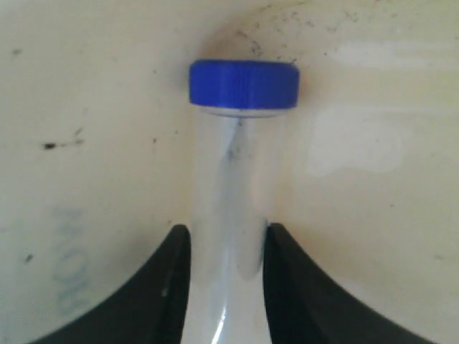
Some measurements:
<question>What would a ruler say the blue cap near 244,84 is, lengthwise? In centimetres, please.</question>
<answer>about 3.2 cm</answer>
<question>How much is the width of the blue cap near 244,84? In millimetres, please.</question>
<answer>about 13 mm</answer>
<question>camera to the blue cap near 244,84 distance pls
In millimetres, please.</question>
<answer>about 95 mm</answer>
